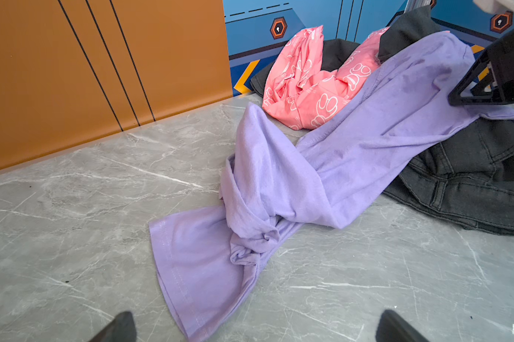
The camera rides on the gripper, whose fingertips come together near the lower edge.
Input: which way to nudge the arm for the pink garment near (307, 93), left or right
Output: right
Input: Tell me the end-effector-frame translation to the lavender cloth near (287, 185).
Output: right 1.6 inches, down 2.6 inches, forward 9.4 inches
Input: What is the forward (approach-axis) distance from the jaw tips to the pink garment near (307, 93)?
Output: 17.2 inches
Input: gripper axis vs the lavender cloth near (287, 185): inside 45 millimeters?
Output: no
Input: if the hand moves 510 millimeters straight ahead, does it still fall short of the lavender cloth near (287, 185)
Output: no
